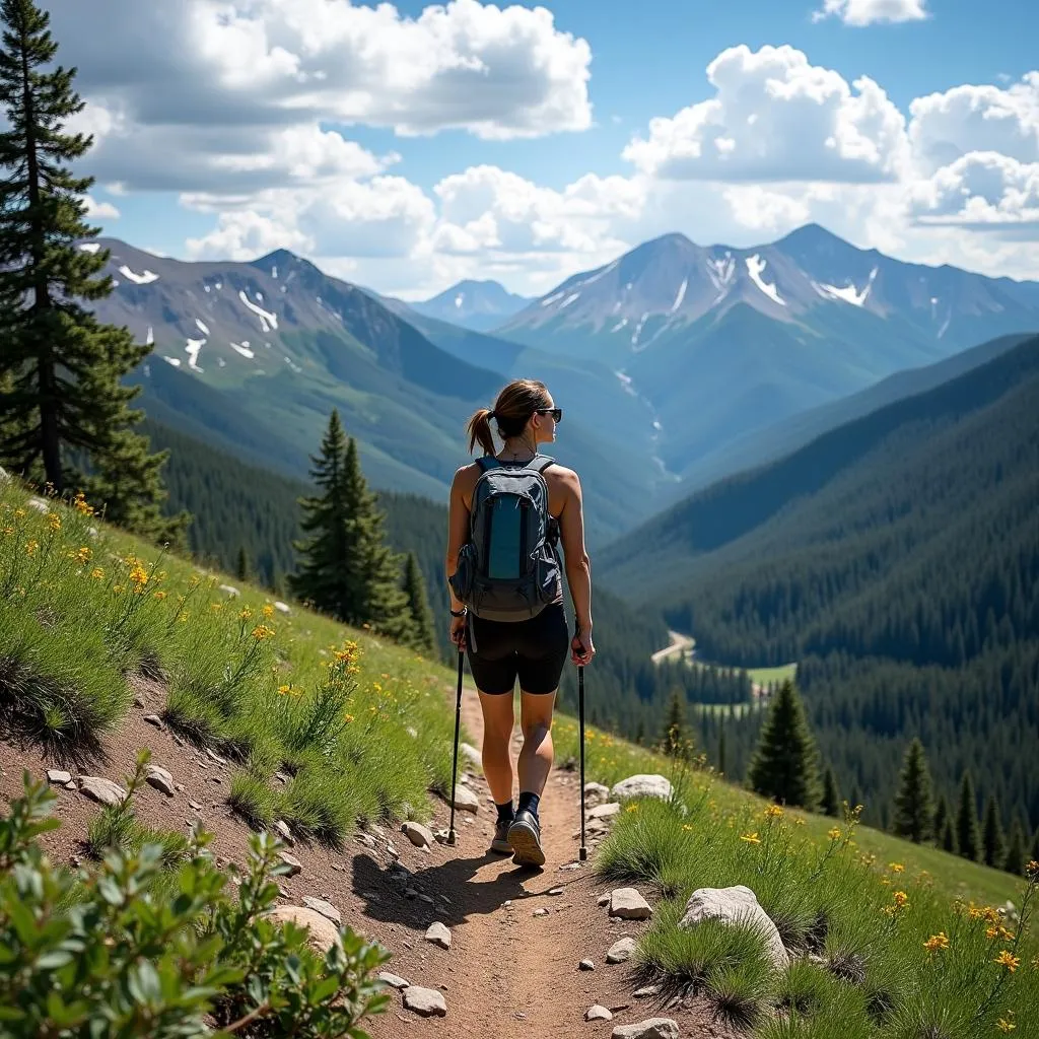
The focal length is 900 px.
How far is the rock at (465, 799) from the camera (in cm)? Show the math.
Endpoints: (460, 782), (460, 811)
Physical span: about 28.7 cm
Span in the image = 811 - 782 = 29 px
Depth = focal length * physical span / span in the image = 900 * 28.7 / 29 = 890.7 cm
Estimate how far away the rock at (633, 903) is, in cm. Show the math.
Endpoints: (608, 908), (652, 908)
Physical span: about 29.3 cm
Span in the image = 652 - 608 = 44 px
Depth = focal length * physical span / span in the image = 900 * 29.3 / 44 = 599.3 cm
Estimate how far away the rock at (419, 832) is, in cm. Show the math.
Endpoints: (406, 821), (430, 846)
Physical span: about 28.6 cm
Span in the image = sqrt((430 - 406)^2 + (846 - 821)^2) = 35 px
Depth = focal length * physical span / span in the image = 900 * 28.6 / 35 = 735.4 cm
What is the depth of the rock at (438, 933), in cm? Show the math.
Endpoints: (425, 931), (451, 943)
Physical span: about 18.7 cm
Span in the image = sqrt((451 - 425)^2 + (943 - 931)^2) = 29 px
Depth = focal length * physical span / span in the image = 900 * 18.7 / 29 = 580.3 cm
